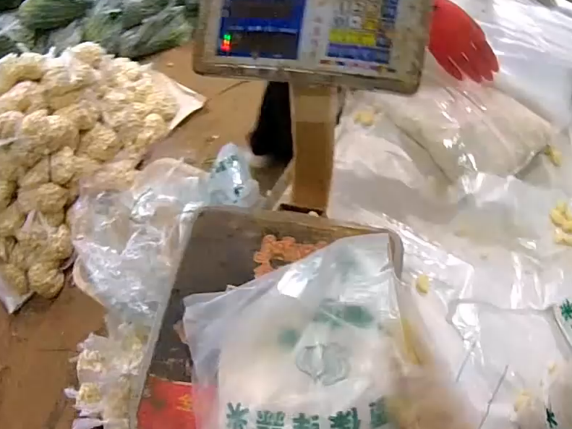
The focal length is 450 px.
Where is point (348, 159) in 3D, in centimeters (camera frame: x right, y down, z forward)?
(10.6, -9.5, 75.8)

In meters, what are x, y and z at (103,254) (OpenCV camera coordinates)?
(-0.450, 0.086, 1.029)

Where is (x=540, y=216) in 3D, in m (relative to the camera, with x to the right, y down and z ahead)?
(0.422, -0.005, 0.660)

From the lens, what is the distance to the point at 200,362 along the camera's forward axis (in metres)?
0.434

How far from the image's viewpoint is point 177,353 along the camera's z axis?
51.5 centimetres

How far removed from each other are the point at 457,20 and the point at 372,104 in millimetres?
267

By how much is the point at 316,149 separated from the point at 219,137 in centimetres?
122.5

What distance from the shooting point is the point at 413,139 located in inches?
29.97

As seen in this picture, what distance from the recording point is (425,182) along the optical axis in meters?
0.701

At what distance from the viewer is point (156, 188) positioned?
3.886 ft

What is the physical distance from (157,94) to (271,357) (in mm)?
1728

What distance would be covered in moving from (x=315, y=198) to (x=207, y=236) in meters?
0.162

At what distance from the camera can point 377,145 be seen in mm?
773

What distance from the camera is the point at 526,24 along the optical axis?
816 mm

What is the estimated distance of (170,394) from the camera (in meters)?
0.485

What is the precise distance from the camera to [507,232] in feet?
2.097
